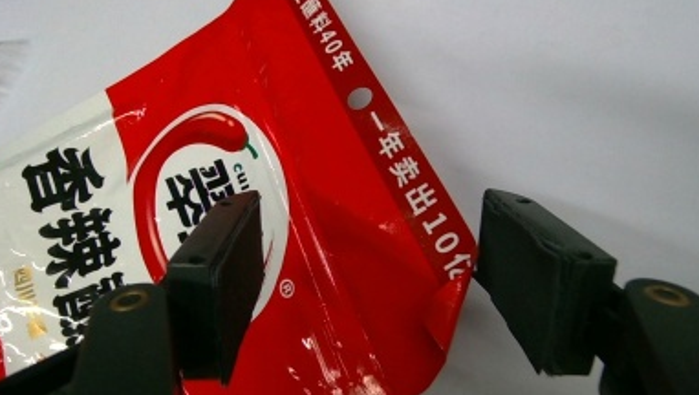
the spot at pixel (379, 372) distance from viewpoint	0.098 meters
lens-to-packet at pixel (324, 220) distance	0.116 meters
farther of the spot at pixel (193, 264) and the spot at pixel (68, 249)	the spot at pixel (68, 249)
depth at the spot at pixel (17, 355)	0.134 meters
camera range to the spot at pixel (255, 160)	0.134 meters
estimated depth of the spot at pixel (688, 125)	0.128 meters
